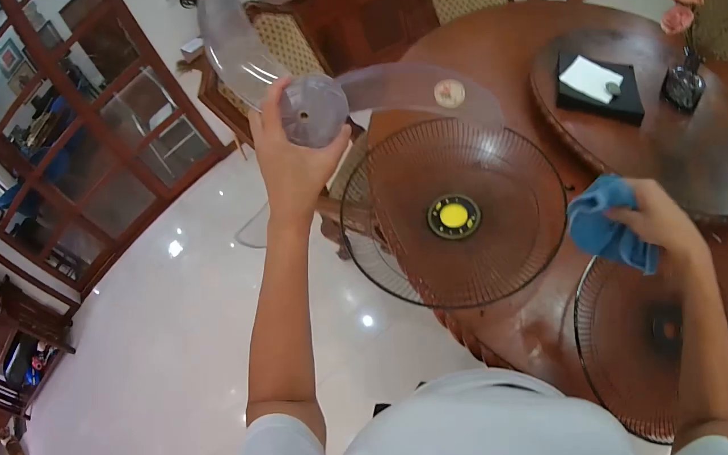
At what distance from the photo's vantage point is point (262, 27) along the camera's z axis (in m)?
0.993

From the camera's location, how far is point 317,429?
354 mm

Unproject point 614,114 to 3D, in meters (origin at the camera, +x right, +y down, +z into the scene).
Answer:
(0.569, -0.275, 0.627)

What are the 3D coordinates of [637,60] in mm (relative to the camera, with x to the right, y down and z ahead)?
(786, -516, 712)

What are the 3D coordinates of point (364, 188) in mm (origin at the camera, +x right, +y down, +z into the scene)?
(0, -91, 811)

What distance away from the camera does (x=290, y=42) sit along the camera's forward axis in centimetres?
108.9

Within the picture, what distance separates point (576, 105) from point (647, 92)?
23.4 cm

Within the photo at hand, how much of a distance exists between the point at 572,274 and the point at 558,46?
2.290ft

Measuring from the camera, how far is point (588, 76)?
0.671 metres

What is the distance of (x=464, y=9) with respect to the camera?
4.262 feet

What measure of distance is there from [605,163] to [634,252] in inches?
14.52

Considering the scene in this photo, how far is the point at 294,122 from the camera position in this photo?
32.9 centimetres

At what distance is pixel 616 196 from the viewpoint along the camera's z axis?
28.6 centimetres

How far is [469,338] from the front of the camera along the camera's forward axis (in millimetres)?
585

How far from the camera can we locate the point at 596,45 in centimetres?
79.0

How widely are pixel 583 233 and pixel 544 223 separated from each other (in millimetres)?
281
